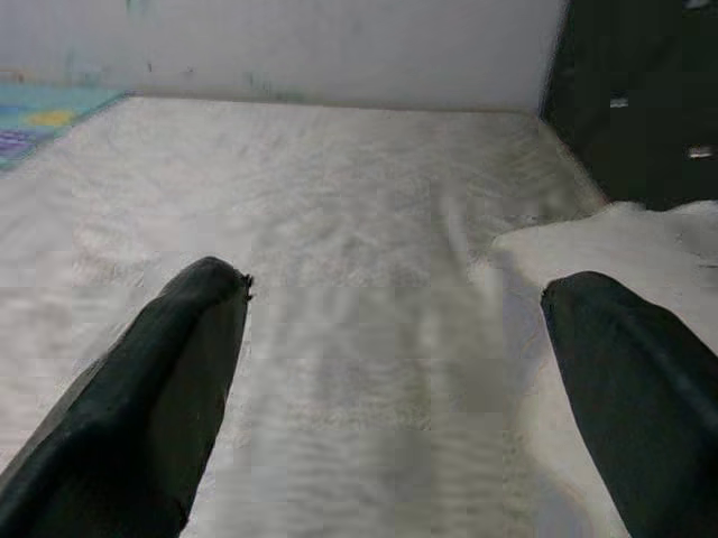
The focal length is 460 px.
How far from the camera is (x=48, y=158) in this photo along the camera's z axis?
989 mm

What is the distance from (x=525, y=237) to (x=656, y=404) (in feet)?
1.846

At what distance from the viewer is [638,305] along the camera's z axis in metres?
0.079

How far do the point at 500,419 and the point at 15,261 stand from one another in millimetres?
737

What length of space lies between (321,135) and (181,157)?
1.103 ft

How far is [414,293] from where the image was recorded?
2.185 feet

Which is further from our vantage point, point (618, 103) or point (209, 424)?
point (618, 103)

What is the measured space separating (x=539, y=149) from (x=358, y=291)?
26.99 inches

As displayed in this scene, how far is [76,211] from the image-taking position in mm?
816

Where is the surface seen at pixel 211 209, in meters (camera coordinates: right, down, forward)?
(-0.273, -0.106, 0.833)

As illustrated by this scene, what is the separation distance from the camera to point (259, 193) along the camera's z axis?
885 millimetres

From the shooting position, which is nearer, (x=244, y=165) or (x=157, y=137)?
(x=244, y=165)

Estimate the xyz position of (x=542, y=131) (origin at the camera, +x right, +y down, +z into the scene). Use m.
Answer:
(0.473, -0.352, 1.176)

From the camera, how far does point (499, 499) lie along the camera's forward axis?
0.433m

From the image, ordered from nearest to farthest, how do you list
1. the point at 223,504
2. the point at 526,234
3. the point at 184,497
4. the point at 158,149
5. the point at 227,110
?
the point at 184,497
the point at 223,504
the point at 526,234
the point at 158,149
the point at 227,110

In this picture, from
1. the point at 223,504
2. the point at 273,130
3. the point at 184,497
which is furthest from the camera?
the point at 273,130

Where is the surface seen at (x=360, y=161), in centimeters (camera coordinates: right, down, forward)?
(0.1, -23.3, 101.0)

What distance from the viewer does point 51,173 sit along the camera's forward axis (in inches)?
36.71

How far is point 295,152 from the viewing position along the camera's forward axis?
1.038 metres

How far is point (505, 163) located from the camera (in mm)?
1024

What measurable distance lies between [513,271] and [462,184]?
0.435 metres

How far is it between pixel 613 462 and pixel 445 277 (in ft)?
2.053
